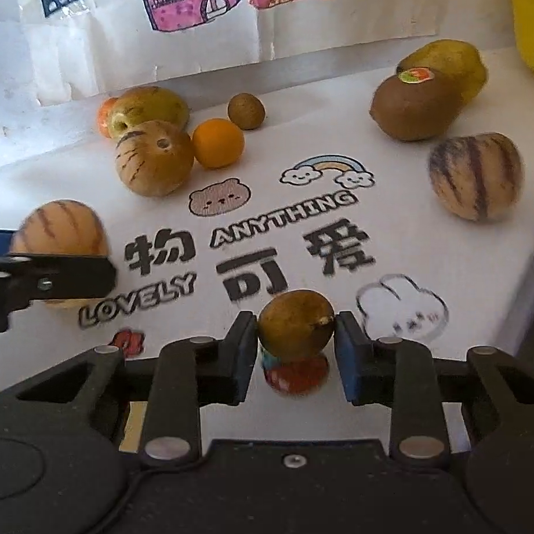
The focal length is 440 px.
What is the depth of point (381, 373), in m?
0.095
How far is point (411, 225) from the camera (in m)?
0.229
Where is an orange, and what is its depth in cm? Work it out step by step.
Pixel: (218, 139)
Endpoints: (194, 146), (243, 139)
Span in pixels = sqrt((243 - 194)**2 + (146 - 139)**2) = 49 px
Physical span ~ 3.3 cm
Distance from the camera = focal length * physical span / span in pixels = 440 * 3.3 / 49 = 29.6 cm
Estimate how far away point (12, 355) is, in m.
0.181
